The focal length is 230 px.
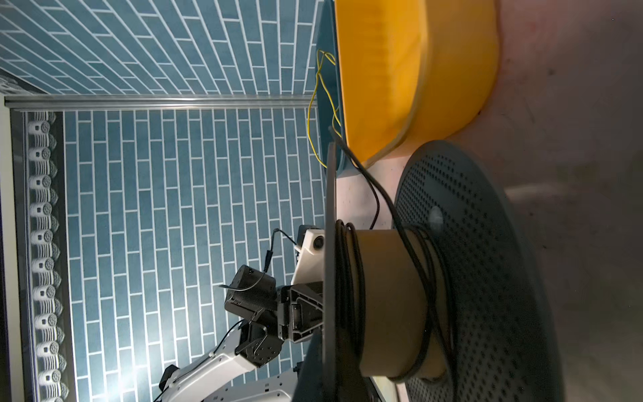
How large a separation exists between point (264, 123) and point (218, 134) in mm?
165

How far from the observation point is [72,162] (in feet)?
2.362

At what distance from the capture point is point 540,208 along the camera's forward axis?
0.438 feet

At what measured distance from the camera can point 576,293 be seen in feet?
0.393

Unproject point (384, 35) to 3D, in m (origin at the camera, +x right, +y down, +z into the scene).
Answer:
(0.071, -0.204, 0.282)

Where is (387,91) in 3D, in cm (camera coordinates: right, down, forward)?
(7.5, -13.9, 28.1)

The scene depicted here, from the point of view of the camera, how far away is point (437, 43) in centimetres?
12.5

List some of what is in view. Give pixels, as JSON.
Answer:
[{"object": "black cable", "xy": [352, 285]}]

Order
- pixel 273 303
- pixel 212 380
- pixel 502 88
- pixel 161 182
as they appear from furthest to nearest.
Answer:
1. pixel 161 182
2. pixel 212 380
3. pixel 273 303
4. pixel 502 88

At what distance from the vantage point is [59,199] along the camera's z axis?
2.321 ft

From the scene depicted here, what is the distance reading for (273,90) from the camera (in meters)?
0.791

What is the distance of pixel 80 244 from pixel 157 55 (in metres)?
0.597

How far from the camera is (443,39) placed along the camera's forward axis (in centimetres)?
12.6

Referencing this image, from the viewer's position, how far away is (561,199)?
0.123 metres

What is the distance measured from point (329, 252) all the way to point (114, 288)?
95.8 cm

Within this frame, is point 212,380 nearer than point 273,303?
No

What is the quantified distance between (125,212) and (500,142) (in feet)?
3.191

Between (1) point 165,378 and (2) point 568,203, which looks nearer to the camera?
(2) point 568,203
